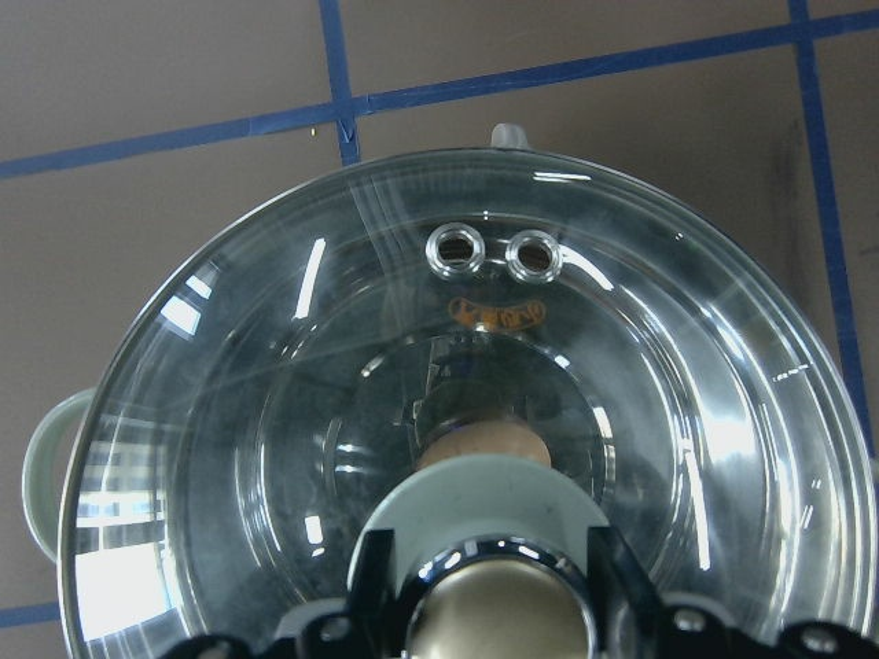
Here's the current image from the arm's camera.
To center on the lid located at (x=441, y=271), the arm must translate left.
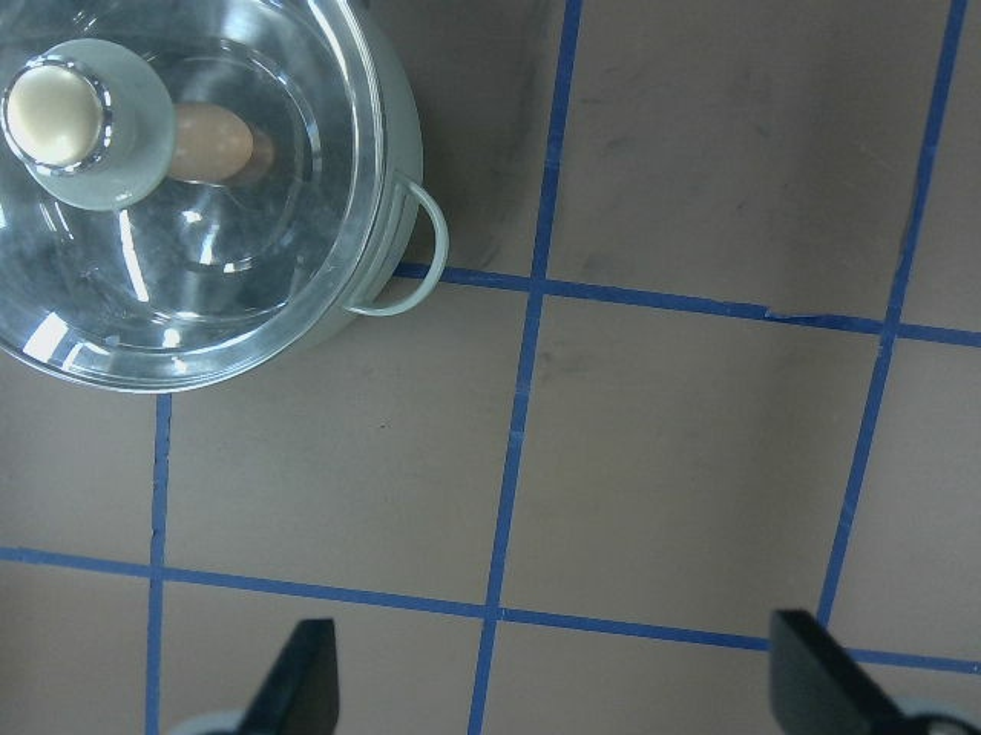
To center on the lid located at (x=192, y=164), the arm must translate left.
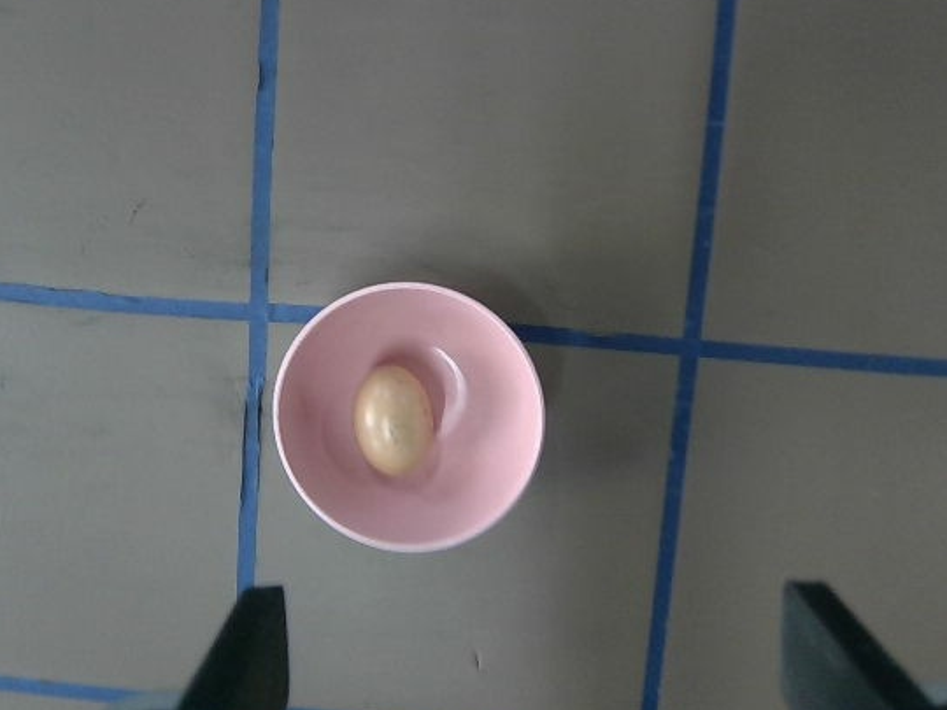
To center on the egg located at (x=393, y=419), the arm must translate left.
